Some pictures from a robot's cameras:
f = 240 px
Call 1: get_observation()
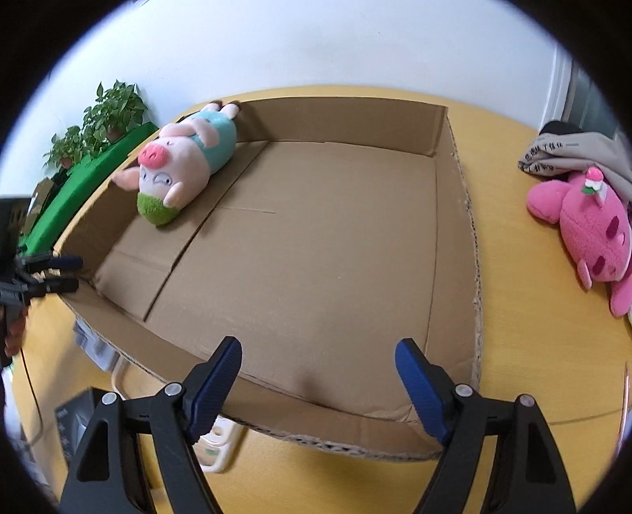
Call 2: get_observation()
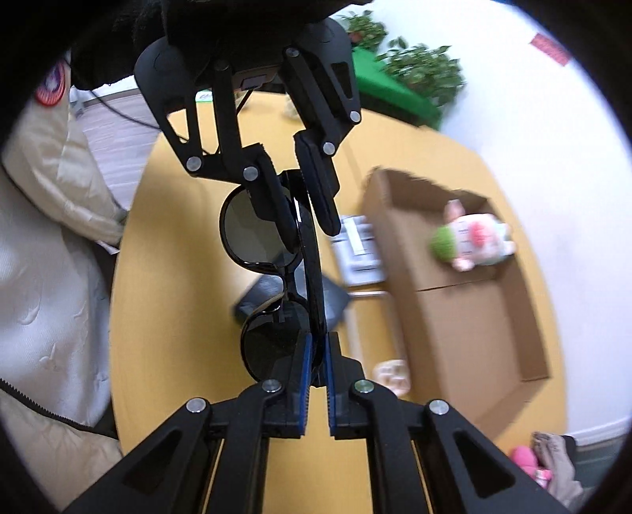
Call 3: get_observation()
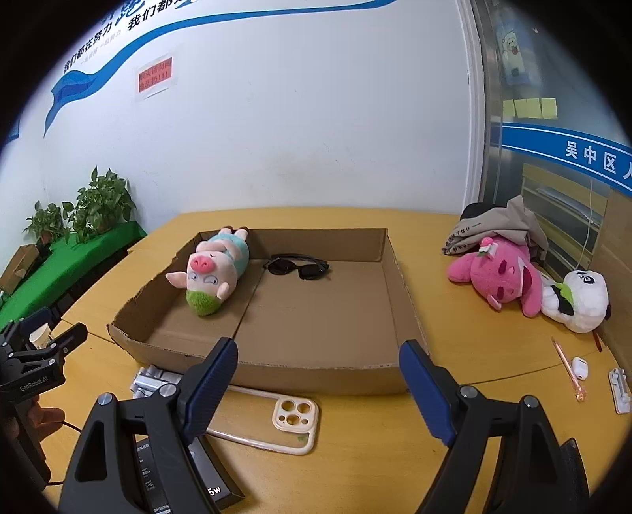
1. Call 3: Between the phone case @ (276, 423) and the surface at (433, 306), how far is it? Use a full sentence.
The distance from the surface at (433, 306) to the phone case @ (276, 423) is 34.8 cm.
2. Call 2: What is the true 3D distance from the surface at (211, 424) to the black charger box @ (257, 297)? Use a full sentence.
The surface at (211, 424) and the black charger box @ (257, 297) are 22.7 cm apart.
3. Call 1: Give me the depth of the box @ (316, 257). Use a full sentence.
The distance from the camera to the box @ (316, 257) is 22.3 cm.
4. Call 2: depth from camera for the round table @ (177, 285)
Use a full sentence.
The round table @ (177, 285) has a depth from the camera of 28.5 cm.
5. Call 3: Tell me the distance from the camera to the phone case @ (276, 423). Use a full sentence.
The camera sees the phone case @ (276, 423) at a depth of 24.5 cm.
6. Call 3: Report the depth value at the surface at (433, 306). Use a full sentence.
The camera is separated from the surface at (433, 306) by 42.8 cm.
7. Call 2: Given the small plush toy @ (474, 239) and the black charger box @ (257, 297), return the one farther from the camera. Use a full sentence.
Of the small plush toy @ (474, 239) and the black charger box @ (257, 297), the one farther from the camera is the small plush toy.
